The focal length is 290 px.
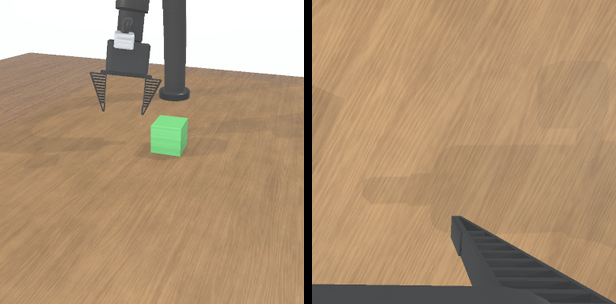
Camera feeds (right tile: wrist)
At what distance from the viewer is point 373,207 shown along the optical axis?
0.183 meters

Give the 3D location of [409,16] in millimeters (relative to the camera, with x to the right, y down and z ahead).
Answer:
(-37, -92, 189)

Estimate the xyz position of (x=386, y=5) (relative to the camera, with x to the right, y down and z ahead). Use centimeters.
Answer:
(-5.1, -9.8, 18.3)

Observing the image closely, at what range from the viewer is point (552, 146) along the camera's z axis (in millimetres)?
229

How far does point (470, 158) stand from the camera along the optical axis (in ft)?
0.678

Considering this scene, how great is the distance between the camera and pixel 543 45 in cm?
22.4

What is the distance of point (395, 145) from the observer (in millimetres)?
187

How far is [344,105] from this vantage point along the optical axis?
174 millimetres

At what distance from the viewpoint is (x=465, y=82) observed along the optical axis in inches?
8.03

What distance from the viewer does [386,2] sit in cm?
18.3

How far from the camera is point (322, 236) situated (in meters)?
0.171

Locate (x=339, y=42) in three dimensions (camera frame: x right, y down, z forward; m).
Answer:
(-0.080, -0.071, 0.172)
